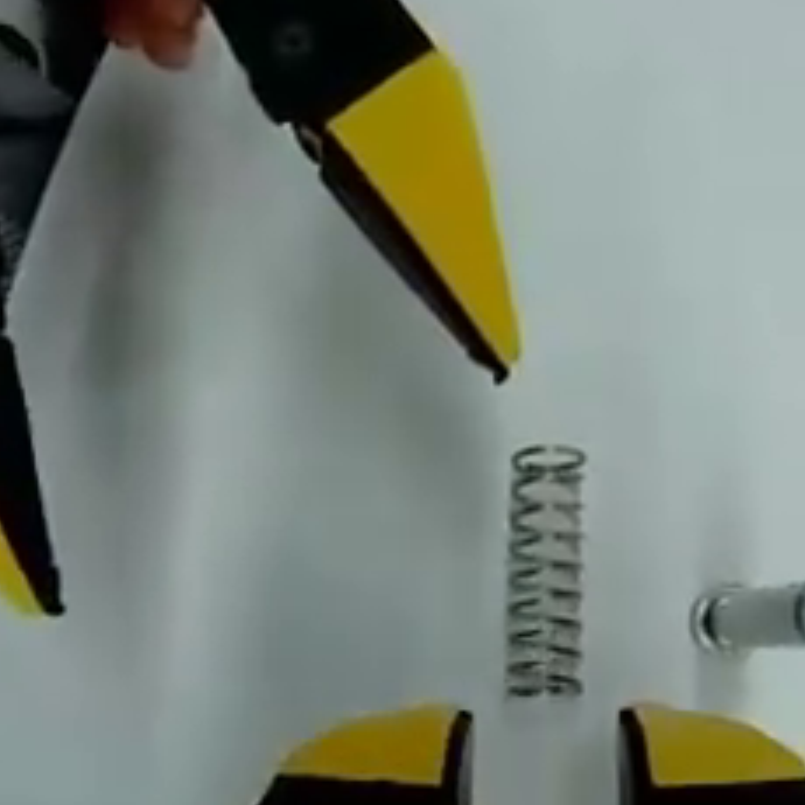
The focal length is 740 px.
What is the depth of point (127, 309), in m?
0.176
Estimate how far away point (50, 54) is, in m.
0.197
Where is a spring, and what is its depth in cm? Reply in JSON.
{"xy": [547, 470], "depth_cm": 16.1}
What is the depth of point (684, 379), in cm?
17.2
